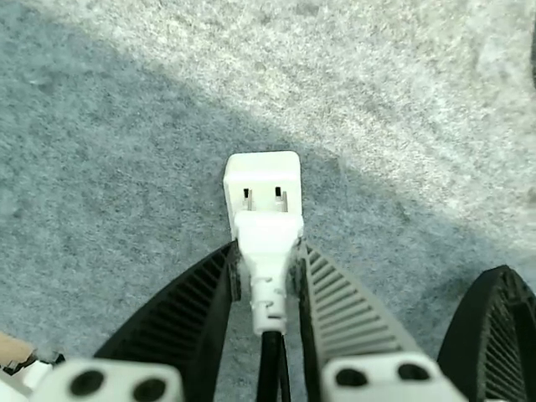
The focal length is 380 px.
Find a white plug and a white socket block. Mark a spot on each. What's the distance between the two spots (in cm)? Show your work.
White plug: at (268, 239), depth ≈ 13.0 cm
White socket block: at (261, 172), depth ≈ 13.6 cm
Difference in the image plane ≈ 2.4 cm
Depth difference = 13.6 - 13.0 = 0.6 cm
Distance = sqrt(difference in the image plane^2 + depth difference^2) = sqrt(2.4^2 + 0.6^2) = 2.5 cm
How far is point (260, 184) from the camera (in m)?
0.137
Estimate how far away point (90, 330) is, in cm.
21.5
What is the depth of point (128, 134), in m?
0.157
